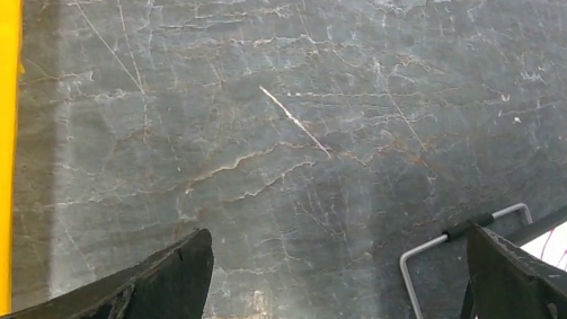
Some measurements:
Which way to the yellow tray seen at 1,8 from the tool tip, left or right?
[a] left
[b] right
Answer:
[a]
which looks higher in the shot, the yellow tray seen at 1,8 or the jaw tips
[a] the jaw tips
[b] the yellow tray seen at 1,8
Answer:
[b]
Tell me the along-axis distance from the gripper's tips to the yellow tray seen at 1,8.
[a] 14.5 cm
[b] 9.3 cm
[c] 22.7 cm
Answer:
[b]
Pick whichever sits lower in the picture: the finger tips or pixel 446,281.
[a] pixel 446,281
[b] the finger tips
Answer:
[a]
